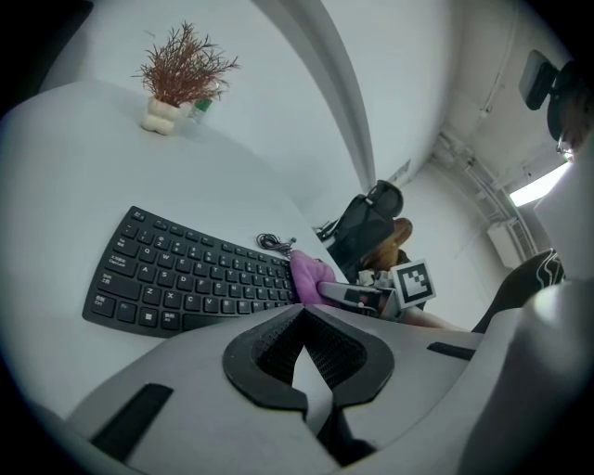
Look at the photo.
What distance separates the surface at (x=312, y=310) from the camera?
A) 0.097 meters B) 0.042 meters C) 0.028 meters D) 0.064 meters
A
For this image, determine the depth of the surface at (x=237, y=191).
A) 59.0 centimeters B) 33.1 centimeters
B
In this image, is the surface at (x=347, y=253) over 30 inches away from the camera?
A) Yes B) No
A
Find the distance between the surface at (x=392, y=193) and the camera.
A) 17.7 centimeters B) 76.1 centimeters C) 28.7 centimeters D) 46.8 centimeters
B
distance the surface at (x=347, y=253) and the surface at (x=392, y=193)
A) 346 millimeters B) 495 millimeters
B
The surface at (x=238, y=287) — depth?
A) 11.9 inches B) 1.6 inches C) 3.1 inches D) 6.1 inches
D
